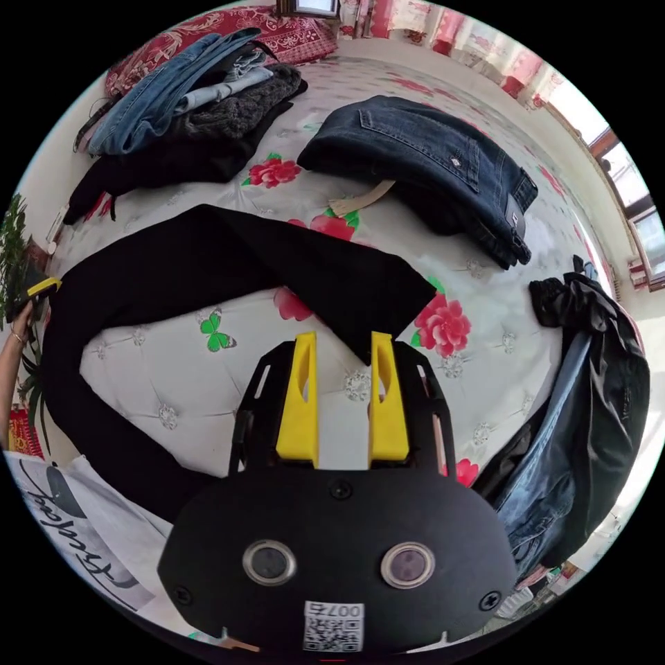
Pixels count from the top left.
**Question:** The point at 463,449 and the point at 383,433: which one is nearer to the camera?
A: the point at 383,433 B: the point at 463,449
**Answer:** A

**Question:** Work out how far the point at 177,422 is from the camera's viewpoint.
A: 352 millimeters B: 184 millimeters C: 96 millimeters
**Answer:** B

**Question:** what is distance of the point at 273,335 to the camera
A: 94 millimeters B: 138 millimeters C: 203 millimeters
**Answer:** C

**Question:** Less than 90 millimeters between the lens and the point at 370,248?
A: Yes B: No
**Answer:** B

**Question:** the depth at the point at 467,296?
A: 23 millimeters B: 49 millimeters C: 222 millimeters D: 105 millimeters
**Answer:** C

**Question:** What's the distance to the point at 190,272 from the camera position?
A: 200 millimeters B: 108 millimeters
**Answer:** A

